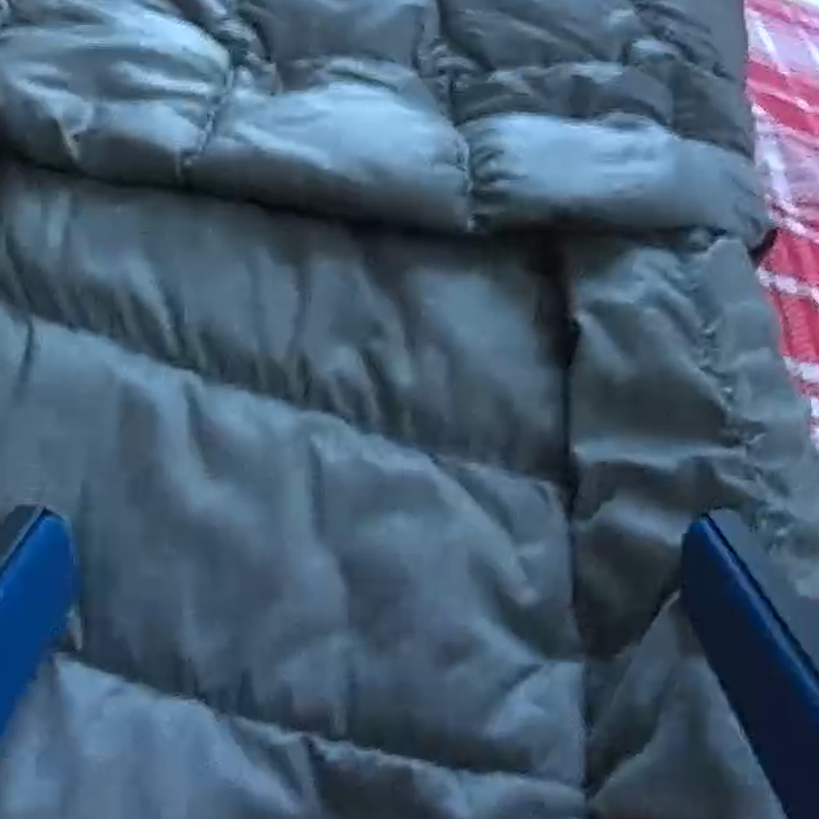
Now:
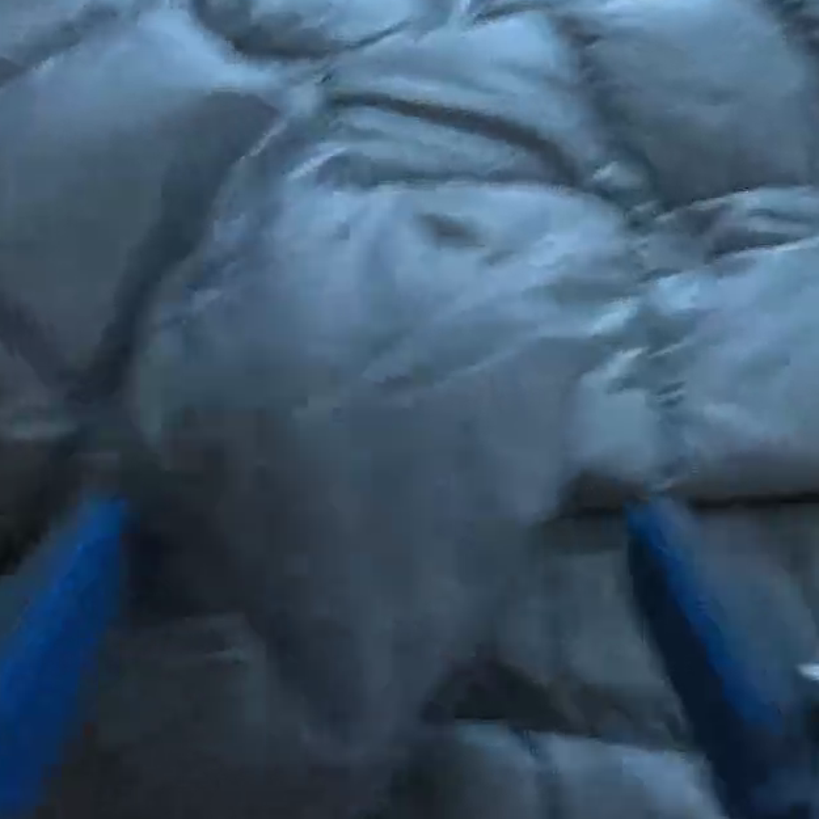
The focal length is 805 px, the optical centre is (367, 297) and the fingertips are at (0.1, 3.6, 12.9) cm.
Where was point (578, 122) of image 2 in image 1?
out of view
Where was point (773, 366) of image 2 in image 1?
[304, 120]
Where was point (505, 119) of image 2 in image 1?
out of view
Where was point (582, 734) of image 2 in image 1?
[77, 325]
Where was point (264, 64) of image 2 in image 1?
out of view
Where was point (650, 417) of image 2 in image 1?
[192, 130]
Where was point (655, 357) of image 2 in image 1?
[213, 112]
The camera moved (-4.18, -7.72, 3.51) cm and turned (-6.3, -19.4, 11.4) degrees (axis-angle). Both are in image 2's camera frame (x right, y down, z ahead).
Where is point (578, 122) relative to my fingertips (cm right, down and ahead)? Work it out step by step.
Same point in image 1: out of view, so can't triangulate
Depth by eye ~ 20.5 cm
Right of the camera ~ 5.6 cm
Down from the camera ~ -4.6 cm
Offset = (right, down, depth) - fingertips = (5.6, -4.6, 20.5) - (0.1, 3.6, 12.9) = (5.5, -8.2, 7.6) cm
Is that point where the fingertips would close? no
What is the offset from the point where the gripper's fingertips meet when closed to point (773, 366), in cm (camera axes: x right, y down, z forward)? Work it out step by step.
Same point in image 1: (304, 120)
Lens distortion: significant, but it mostly cancels in the depth
Corrected for the turn = (304, 120) rotated by (6.3, 19.4, -11.4) degrees = (537, 8)
Disparity in y = 8 - 366 = -358 px
Pixels from centre = 8 - 297 = -289 px
Depth = (focal length * move down - pixels from centre * move ahead) / disparity = (805 * (-7.72) - (-289) * 3.51) / (-358) = (-6214.6 - (-1014.39)) / (-358) = -5200.21 / (-358) = 14.5 cm
Right of the camera ~ 8.1 cm
Down from the camera ~ 1.4 cm
Offset = (right, down, depth) - fingertips = (8.1, 1.4, 14.5) - (0.1, 3.6, 12.9) = (8.0, -2.2, 1.6) cm
Is that point where the fingertips would close? no
